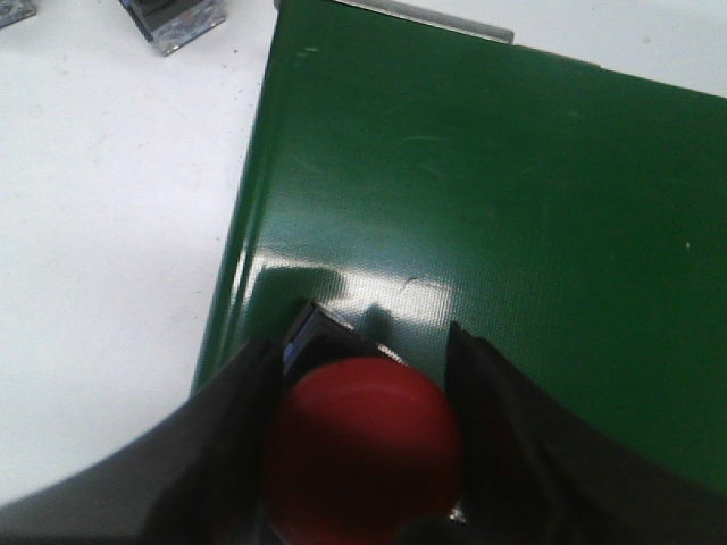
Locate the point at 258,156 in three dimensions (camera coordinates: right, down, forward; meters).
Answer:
(-0.035, -0.030, 0.182)

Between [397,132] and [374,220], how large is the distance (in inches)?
1.20

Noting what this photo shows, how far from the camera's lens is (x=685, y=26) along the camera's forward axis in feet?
0.909

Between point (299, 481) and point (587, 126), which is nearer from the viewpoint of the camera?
point (299, 481)

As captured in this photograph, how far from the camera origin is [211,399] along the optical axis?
3.66 inches

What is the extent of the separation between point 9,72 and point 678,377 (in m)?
0.288

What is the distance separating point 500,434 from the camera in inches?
3.63

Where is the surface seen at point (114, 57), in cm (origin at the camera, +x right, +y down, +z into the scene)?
(-10.9, -8.3, 24.5)

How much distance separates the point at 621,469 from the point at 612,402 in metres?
0.125

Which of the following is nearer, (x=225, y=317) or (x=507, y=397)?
(x=507, y=397)

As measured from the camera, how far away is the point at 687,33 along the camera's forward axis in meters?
0.277

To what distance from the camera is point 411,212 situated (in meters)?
0.183

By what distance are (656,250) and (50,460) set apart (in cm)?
24.6

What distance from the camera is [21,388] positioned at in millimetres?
230

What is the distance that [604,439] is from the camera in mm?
81

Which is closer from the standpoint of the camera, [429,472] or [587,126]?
[429,472]

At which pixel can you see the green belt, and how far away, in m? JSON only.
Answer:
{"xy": [510, 204], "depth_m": 0.187}

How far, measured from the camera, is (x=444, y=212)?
0.184m

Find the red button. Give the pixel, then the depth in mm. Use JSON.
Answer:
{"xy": [365, 455], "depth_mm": 101}
